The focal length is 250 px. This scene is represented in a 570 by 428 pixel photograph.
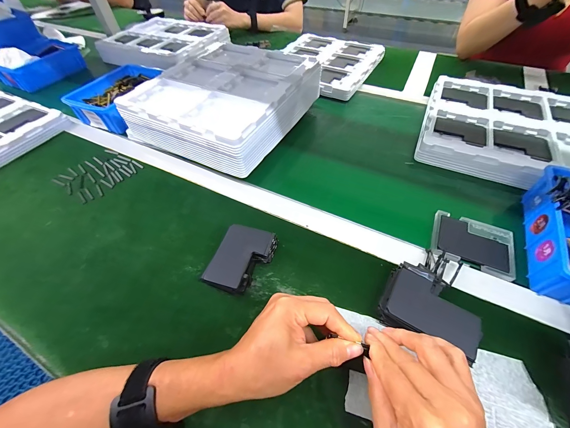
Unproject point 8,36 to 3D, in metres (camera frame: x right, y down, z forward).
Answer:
(-0.757, -0.484, 0.678)

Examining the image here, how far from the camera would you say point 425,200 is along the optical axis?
453mm

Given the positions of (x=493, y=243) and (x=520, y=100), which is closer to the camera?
(x=493, y=243)

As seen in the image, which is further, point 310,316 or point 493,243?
point 493,243

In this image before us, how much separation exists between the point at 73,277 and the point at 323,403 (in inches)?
13.85

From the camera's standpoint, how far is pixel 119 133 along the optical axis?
0.539 meters

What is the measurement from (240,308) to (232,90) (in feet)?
1.307

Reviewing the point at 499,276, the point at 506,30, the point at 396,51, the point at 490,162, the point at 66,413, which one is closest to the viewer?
the point at 66,413

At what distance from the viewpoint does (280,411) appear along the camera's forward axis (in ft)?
0.797

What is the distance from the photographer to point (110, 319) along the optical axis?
30.4 centimetres

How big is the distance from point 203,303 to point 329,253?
7.16 inches

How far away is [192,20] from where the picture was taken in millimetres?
830

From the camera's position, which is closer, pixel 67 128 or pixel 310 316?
pixel 310 316

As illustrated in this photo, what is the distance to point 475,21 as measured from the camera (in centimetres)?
64.7

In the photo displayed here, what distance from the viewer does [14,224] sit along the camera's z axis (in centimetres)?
38.1

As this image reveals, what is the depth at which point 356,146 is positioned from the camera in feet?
1.696

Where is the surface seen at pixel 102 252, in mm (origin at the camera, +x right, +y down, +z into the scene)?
(-262, 55, 355)

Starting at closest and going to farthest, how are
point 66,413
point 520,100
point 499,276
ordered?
1. point 66,413
2. point 499,276
3. point 520,100

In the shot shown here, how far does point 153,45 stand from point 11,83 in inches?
14.71

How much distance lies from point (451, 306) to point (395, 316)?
6.4 cm

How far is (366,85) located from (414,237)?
1.421 ft

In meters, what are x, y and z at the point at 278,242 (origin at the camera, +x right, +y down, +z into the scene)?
(-0.009, 0.042, 0.362)

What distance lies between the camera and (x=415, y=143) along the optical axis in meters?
0.491
